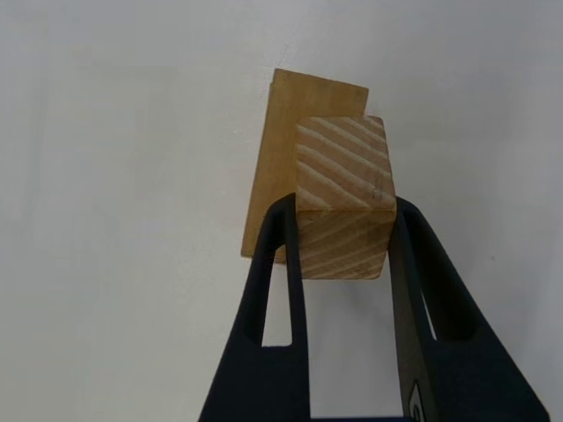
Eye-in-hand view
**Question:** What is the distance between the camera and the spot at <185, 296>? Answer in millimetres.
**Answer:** About 185 mm.

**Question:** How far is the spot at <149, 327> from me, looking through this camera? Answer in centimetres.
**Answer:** It's roughly 18.8 cm from the lens.

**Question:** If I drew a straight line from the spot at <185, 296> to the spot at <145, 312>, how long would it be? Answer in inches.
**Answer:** It comes to 0.8 in.

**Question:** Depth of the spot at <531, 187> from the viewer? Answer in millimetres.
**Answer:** Approximately 167 mm.

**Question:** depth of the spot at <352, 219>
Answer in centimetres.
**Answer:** About 11.6 cm from the camera.

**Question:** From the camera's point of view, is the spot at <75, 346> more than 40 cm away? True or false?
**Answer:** False

